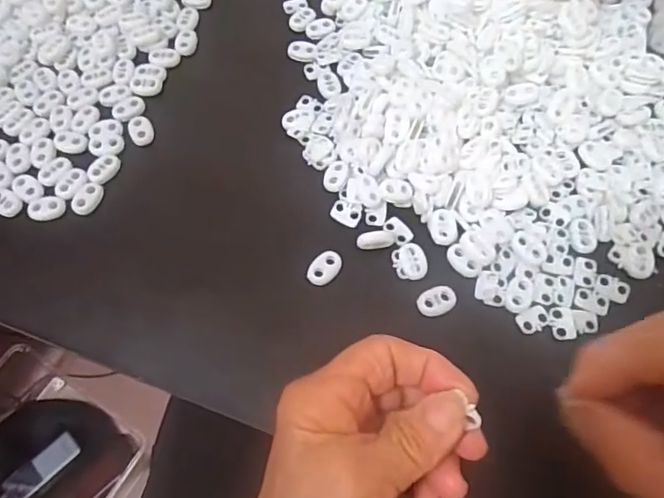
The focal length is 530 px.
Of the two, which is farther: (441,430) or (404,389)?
(404,389)

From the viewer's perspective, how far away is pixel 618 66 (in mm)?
368

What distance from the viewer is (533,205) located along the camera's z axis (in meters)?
0.334

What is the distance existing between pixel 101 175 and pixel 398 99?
19.8cm

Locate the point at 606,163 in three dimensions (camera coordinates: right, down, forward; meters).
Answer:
(0.175, -0.055, 0.343)

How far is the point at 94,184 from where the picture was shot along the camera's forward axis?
334 mm

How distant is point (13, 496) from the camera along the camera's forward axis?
90.1cm

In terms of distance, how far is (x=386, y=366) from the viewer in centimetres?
22.7

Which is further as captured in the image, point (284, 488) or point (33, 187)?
point (33, 187)

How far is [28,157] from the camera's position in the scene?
13.32 inches

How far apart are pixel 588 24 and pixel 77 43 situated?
0.362 meters

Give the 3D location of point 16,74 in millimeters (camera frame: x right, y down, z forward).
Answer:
(-225, -124, 365)

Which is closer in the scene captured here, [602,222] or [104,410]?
[602,222]

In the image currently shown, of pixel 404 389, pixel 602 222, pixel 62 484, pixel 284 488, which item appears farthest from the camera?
pixel 62 484

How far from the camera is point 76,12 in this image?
0.380m

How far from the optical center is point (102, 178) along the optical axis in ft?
1.103

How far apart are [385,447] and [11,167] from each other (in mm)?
291

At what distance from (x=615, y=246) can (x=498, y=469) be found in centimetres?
19.3

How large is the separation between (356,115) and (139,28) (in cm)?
17.8

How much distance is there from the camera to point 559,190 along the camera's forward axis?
0.341m

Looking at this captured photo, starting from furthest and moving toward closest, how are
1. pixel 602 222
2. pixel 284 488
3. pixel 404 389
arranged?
pixel 602 222 → pixel 404 389 → pixel 284 488

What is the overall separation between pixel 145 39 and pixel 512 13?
0.855 ft

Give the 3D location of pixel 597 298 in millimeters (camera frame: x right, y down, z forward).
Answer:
(153, 28, 315)
